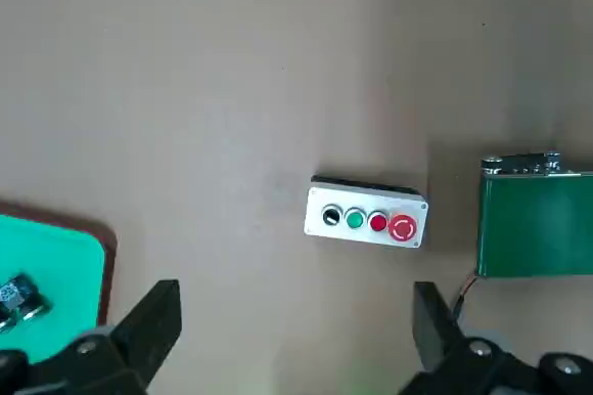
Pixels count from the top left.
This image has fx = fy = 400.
**The spot occupied by the green button located at (354, 219) is where the red button located at (402, 229) needs to end up; what move in the camera's left/right, up/down and forward/back directions gets it there? Measure in metres.**
Left 0.065 m; up 0.013 m; forward 0.010 m.

**if the fingers only open to 0.02 m, is the red button located at (402, 229) too wide for them? Answer yes or no.**
Yes.

